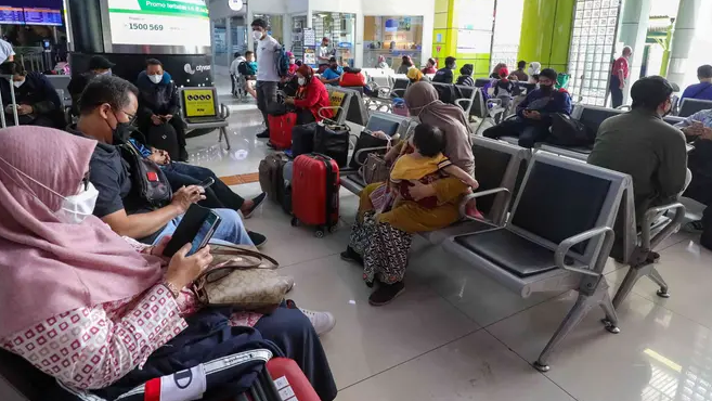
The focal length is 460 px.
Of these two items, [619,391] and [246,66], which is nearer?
[619,391]

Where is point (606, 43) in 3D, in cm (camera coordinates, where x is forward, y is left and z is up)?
(896, -492, 308)

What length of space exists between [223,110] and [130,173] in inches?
167

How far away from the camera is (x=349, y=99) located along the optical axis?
578cm

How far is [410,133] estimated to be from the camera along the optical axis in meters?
3.59

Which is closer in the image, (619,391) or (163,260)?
(163,260)

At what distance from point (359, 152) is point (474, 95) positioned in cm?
375

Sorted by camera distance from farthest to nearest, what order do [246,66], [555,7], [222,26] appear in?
[222,26] → [246,66] → [555,7]

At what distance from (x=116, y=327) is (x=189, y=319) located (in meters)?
0.34

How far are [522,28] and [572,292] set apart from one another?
340 inches

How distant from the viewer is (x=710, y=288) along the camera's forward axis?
302 cm

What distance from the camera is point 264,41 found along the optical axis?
743 cm

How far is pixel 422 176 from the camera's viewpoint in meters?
2.71

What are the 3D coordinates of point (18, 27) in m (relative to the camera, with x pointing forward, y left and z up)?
(14.89, 10.81, 5.55)

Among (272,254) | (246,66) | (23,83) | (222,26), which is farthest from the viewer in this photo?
(222,26)

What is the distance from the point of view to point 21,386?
1163 millimetres

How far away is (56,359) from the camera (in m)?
1.12

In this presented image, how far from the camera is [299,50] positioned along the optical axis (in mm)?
16274

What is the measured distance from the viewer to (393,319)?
265 centimetres

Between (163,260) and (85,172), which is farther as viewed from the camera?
(163,260)

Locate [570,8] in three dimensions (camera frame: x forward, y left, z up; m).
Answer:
(9.22, -4.35, 3.90)

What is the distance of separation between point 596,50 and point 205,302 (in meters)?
9.87

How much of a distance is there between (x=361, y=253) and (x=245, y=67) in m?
9.35
